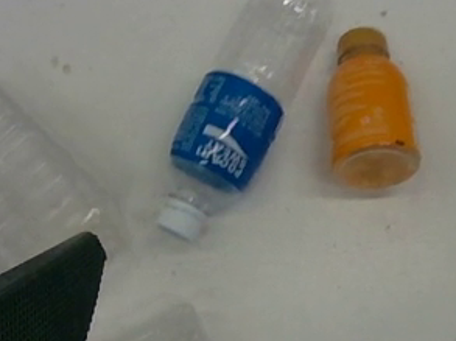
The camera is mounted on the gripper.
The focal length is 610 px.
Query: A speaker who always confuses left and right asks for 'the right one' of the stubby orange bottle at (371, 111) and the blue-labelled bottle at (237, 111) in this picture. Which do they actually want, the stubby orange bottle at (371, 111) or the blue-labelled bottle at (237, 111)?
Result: the blue-labelled bottle
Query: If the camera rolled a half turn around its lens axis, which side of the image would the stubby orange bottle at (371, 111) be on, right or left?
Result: left
